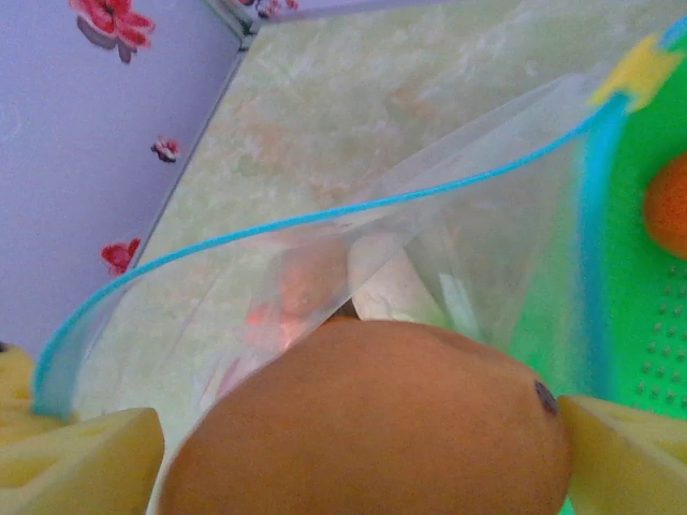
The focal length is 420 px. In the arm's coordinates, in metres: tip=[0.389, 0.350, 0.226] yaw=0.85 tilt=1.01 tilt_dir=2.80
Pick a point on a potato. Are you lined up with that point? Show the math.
Potato: at (365, 408)
Going straight down, the gripper lands at: (354, 421)
Offset right in the image: about 0.009 m
Offset up in the image: about 0.002 m
Image right, in the arm's axes = (cos(yaw), sin(yaw)) = (cos(0.85), sin(0.85)) = (0.660, 0.751)
Image up, in the arm's axes = (-sin(yaw), cos(yaw)) = (-0.751, 0.660)
Move = offset right * image right + offset up * image up = 0.009 * (0.660, 0.751) + 0.002 * (-0.751, 0.660) = (0.004, 0.008) m
New position = tip + move = (0.389, 0.350) + (0.004, 0.008) = (0.393, 0.358) m
Length of the move = sqrt(0.004^2 + 0.008^2) = 0.009 m
Lined up (within 0.02 m)? 0.009 < 0.02, so yes
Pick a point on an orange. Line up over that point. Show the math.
Orange: at (668, 204)
Going straight down, the gripper lands at: (354, 421)
Offset right in the image: about 0.100 m
Offset up in the image: about 0.110 m
Image right, in the arm's axes = (cos(yaw), sin(yaw)) = (cos(0.85), sin(0.85)) = (0.660, 0.751)
Image up, in the arm's axes = (-sin(yaw), cos(yaw)) = (-0.751, 0.660)
Move = offset right * image right + offset up * image up = 0.100 * (0.660, 0.751) + 0.110 * (-0.751, 0.660) = (-0.017, 0.148) m
New position = tip + move = (0.389, 0.350) + (-0.017, 0.148) = (0.372, 0.498) m
Length of the move = sqrt((-0.017)^2 + 0.148^2) = 0.149 m
Lined up before the move (within 0.02 m)? 0.149 >= 0.02, so no
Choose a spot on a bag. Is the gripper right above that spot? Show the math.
Bag: at (268, 290)
Going straight down, the gripper lands at: (354, 421)
Offset right in the image: about -0.209 m
Offset up in the image: about 0.150 m
Image right, in the arm's axes = (cos(yaw), sin(yaw)) = (cos(0.85), sin(0.85)) = (0.660, 0.751)
Image up, in the arm's axes = (-sin(yaw), cos(yaw)) = (-0.751, 0.660)
Move = offset right * image right + offset up * image up = -0.209 * (0.660, 0.751) + 0.150 * (-0.751, 0.660) = (-0.251, -0.058) m
New position = tip + move = (0.389, 0.350) + (-0.251, -0.058) = (0.138, 0.292) m
Length of the move = sqrt((-0.251)^2 + (-0.058)^2) = 0.258 m
Lined up (within 0.02 m)? 0.258 >= 0.02, so no
